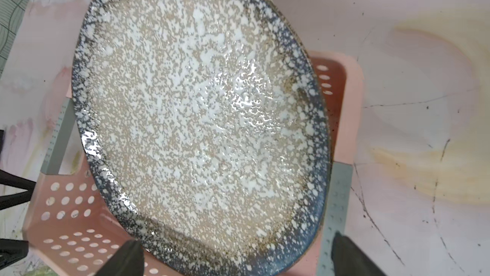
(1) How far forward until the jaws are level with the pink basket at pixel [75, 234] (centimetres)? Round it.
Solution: 13 centimetres
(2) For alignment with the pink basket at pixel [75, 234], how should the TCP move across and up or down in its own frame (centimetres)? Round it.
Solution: 17 centimetres left, 15 centimetres down
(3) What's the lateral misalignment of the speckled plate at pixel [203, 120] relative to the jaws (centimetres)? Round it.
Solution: 3 centimetres left
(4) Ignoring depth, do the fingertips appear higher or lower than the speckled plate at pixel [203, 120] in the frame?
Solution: lower
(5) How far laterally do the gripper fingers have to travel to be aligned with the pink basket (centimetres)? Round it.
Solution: 17 centimetres left
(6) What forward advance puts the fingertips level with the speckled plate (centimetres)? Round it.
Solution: 13 centimetres
